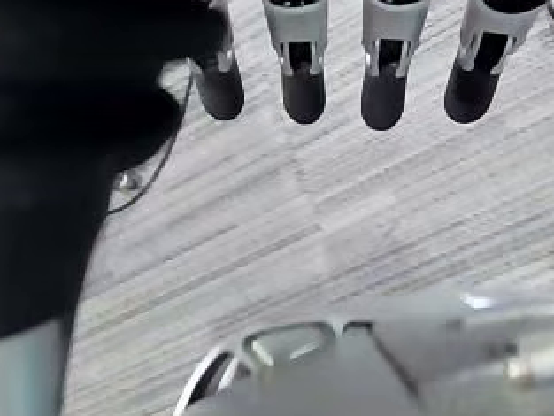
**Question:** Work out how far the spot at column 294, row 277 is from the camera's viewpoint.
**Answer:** Estimated at 0.641m.

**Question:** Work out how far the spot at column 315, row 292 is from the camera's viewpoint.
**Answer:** Estimated at 0.629m.

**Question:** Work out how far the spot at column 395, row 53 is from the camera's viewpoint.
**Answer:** Estimated at 0.158m.

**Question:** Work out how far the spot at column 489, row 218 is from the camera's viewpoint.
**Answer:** Estimated at 0.578m.

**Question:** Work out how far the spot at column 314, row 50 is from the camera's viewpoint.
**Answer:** Estimated at 0.163m.

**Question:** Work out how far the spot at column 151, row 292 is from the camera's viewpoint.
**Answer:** Estimated at 0.709m.

